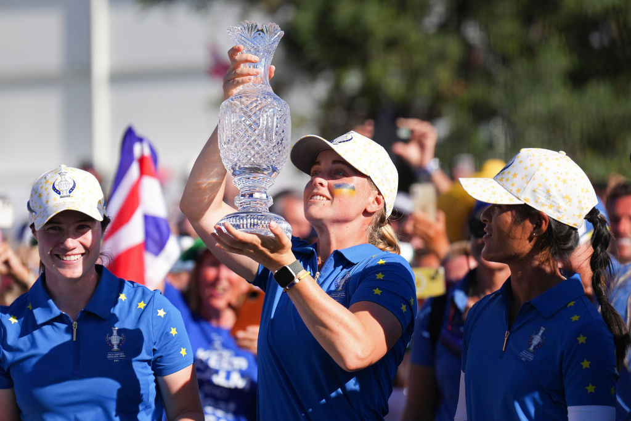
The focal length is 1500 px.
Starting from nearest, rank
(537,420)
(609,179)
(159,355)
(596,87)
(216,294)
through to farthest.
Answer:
(537,420)
(159,355)
(216,294)
(609,179)
(596,87)

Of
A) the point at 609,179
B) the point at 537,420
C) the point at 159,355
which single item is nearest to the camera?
the point at 537,420

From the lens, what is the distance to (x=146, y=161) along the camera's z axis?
9.37 metres

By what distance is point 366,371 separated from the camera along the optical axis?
4871mm

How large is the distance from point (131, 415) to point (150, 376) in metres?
0.19

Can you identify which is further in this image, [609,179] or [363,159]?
[609,179]

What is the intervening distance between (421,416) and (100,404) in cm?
227

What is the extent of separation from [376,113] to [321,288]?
15666mm

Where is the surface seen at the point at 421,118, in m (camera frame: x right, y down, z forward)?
(1.39, -1.22, 19.77)

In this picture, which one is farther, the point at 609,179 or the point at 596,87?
the point at 596,87

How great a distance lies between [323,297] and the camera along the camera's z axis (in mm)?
4371

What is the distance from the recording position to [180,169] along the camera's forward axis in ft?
124

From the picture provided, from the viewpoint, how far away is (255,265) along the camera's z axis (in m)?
5.66

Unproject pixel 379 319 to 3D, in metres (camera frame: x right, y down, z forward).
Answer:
(0.20, 0.33, 4.59)

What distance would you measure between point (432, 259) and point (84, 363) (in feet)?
17.0

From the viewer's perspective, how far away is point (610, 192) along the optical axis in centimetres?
846

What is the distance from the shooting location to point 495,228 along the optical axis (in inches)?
205

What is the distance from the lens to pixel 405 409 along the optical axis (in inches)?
285

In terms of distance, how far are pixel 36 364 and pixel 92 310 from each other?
0.30m

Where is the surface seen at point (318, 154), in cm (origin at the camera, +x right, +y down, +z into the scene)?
(1, -21, 561)

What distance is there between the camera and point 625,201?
26.8 feet

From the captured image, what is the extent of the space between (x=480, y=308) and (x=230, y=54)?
4.32 ft

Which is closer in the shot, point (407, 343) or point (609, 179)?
point (407, 343)
